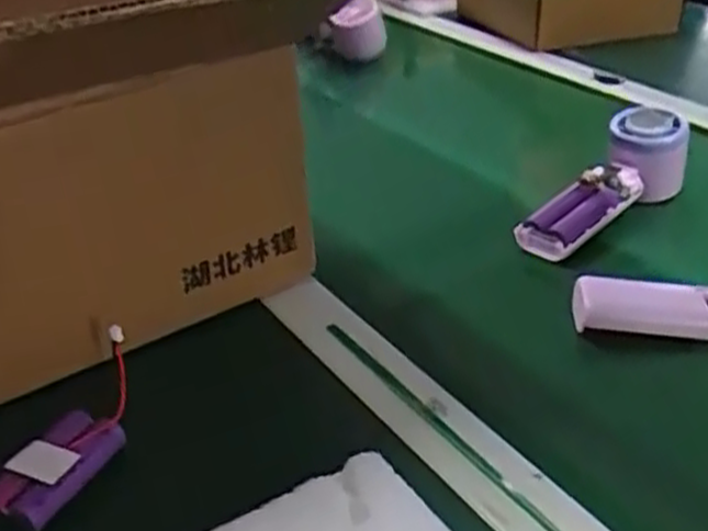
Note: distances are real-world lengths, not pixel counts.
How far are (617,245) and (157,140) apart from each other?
1.131ft

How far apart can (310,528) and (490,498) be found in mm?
88

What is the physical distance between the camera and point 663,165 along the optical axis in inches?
24.74

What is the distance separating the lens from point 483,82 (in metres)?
1.14

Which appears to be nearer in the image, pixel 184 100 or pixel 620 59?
pixel 184 100

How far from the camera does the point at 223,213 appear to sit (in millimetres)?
574

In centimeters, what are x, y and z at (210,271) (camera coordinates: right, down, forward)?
(-8.7, 0.4, 50.9)

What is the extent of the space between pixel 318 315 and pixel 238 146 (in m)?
0.12

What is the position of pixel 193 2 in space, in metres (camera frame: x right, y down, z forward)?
(-0.063, -0.104, 0.332)

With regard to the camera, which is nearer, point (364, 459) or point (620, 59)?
point (364, 459)

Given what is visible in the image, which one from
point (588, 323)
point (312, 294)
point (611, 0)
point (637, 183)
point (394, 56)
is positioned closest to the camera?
point (588, 323)

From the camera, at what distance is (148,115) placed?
0.45m

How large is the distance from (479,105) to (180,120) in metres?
0.77

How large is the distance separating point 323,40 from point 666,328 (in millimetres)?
688

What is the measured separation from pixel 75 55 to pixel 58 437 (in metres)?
0.18

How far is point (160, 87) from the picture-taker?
435mm

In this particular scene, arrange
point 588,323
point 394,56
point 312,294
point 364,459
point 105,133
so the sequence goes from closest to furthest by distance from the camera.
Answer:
point 364,459 → point 105,133 → point 588,323 → point 312,294 → point 394,56

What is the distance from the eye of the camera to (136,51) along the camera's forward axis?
380mm

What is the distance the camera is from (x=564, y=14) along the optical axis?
95.3 cm

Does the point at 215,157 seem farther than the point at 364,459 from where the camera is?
Yes

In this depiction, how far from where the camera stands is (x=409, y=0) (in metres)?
1.14

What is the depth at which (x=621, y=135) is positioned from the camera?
2.097ft

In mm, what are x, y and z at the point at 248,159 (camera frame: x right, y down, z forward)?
(-67, -67, 534)
